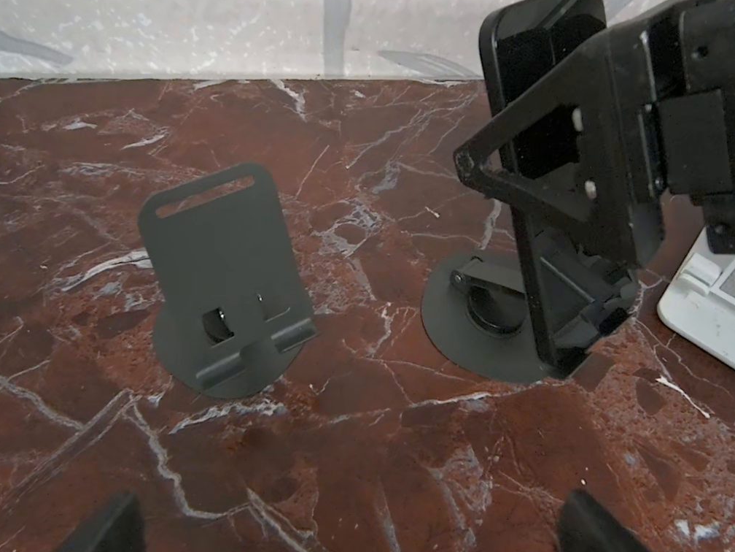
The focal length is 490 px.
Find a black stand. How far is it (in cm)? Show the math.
Pixel: (235, 323)
Endpoints: (162, 305), (296, 264)
Apparent size = √((296 − 162)² + (305 − 264)²) = 140 px
Real size ≈ 6.0 cm
Distance = focal length × real size / apparent size = 490 × 6.0 / 140 = 21.0 cm
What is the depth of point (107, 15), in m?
0.428
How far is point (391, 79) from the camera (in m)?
0.437
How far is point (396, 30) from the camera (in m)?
0.449
